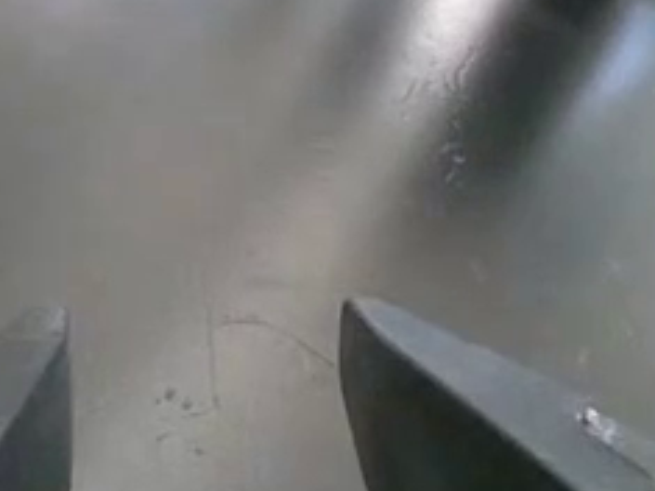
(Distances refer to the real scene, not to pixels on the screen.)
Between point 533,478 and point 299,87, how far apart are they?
0.326 metres

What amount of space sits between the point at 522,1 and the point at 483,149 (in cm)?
18.1

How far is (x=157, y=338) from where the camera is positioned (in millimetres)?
253

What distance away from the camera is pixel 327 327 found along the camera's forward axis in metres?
0.283

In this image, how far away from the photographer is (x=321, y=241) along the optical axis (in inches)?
12.35

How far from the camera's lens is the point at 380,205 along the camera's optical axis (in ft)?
1.123

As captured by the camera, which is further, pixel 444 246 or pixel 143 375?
pixel 444 246

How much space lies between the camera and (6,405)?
0.234 ft

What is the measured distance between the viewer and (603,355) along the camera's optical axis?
32.3 centimetres

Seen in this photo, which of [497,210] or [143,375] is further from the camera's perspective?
[497,210]

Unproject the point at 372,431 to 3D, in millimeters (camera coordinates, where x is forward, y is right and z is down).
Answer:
(99, 4, 19)

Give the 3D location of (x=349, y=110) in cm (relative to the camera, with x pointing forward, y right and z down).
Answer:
(38.7, 0.8, -5.7)

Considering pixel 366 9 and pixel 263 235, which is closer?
pixel 263 235

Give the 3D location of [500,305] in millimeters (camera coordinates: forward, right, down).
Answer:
(323, 55, 19)

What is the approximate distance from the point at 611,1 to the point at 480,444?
1.830 ft

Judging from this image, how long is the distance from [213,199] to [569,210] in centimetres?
15.3

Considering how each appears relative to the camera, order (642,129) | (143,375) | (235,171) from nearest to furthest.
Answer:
(143,375), (235,171), (642,129)

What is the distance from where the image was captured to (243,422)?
243 millimetres

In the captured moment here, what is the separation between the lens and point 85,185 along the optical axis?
0.289m

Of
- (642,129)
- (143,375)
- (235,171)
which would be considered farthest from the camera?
(642,129)

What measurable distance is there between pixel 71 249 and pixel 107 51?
4.79 inches

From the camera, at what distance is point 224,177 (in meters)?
0.320

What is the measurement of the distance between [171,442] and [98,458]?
0.066ft
